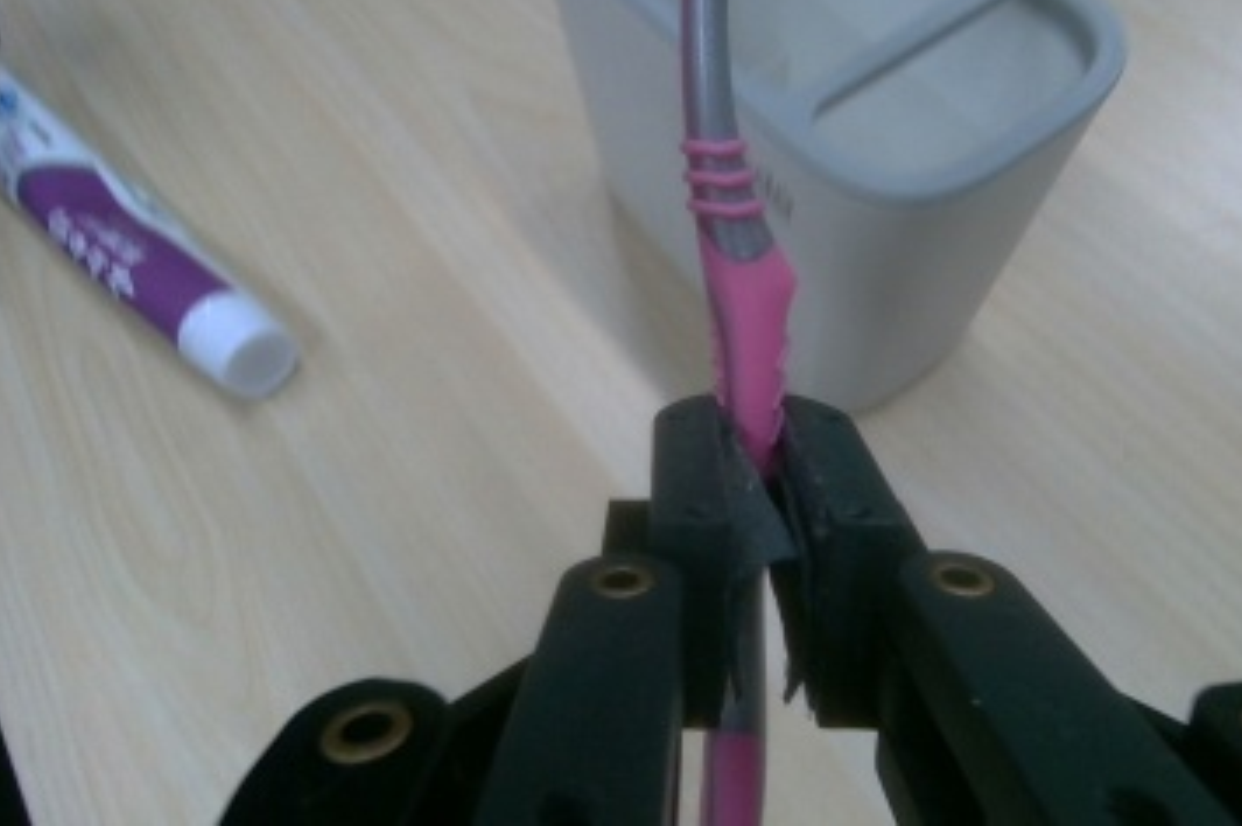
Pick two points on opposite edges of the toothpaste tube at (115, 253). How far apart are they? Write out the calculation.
Actual span ~ 3.5 cm
Edges: (93, 279), (155, 208)
Span in the image = sqrt((155 - 93)**2 + (279 - 208)**2) = 94 px
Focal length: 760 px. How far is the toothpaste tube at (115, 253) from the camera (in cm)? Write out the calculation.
Distance = focal length * actual span / span in the image = 760 * 3.5 / 94 = 28.3 cm
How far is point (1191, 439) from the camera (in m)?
0.238
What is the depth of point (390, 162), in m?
0.307
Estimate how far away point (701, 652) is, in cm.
7.7
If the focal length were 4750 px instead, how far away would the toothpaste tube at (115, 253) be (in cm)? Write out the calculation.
Distance = focal length * actual span / span in the image = 4750 * 3.5 / 94 = 176.9 cm
